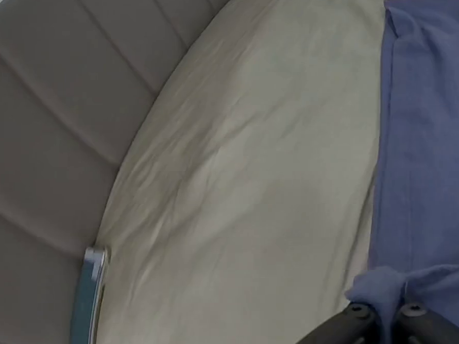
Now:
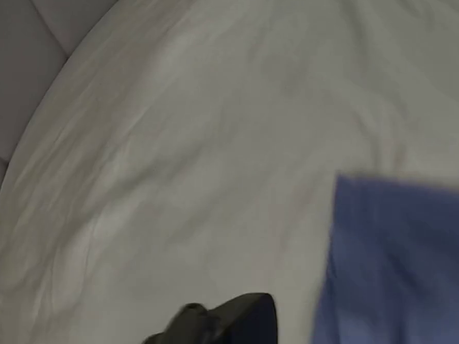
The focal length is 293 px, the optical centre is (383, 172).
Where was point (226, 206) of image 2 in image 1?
[307, 118]
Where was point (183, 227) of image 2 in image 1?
[280, 137]
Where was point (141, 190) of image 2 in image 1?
[247, 130]
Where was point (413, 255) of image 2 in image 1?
[422, 110]
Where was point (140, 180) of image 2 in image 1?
[245, 126]
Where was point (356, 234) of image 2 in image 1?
[386, 109]
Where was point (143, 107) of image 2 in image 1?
[238, 94]
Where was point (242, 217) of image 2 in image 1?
[318, 120]
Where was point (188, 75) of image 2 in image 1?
[265, 71]
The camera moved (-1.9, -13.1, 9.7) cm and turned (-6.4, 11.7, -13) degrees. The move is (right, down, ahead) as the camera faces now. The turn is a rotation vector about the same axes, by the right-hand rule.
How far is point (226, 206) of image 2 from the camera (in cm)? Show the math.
Same point in image 1: (307, 118)
Lens distortion: too large to triangulate
Depth by eye: about 16.6 cm
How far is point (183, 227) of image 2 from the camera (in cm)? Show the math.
Same point in image 1: (280, 137)
Lens distortion: too large to triangulate
Depth by eye: about 15.6 cm
